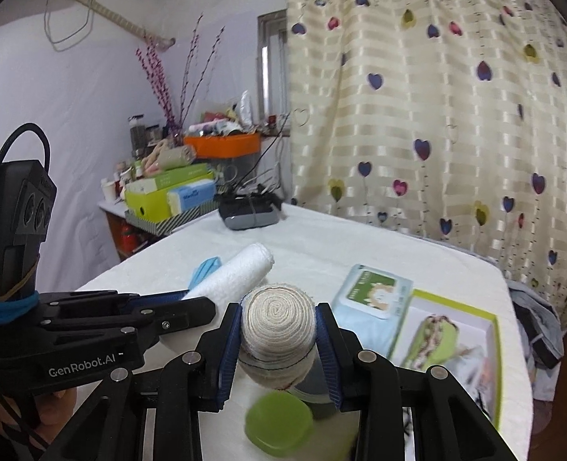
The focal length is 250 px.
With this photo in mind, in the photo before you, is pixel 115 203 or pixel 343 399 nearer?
pixel 343 399

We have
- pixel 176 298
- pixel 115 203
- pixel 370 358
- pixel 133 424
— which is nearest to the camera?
pixel 133 424

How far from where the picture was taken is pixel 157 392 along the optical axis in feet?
0.19

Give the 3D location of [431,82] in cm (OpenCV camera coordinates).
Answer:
(40.2, -41.0, 49.0)

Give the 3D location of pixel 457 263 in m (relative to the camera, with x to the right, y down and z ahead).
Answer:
(0.371, 0.062, 0.425)

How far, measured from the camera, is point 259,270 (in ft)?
0.56

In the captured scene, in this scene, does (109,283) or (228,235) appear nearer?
(109,283)

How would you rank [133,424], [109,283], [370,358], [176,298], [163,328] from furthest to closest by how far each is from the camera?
[109,283], [176,298], [163,328], [370,358], [133,424]

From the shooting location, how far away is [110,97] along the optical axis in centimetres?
82.7

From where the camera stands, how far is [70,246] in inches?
33.67

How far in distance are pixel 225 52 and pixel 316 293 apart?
3.357ft

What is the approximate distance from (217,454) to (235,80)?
3.633 ft

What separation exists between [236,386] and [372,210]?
636 millimetres

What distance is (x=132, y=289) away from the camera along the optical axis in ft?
1.21

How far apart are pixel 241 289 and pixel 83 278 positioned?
1.26 m

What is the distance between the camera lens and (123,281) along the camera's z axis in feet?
1.27

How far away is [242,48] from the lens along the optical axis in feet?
2.63

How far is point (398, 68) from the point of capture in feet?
1.79

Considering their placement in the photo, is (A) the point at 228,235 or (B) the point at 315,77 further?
(B) the point at 315,77

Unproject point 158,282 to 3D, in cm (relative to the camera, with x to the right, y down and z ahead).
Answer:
(-22.2, 9.0, 39.2)

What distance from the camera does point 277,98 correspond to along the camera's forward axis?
35.55 inches

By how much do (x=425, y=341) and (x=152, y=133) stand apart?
1363 mm

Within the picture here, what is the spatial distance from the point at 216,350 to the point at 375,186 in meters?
0.70
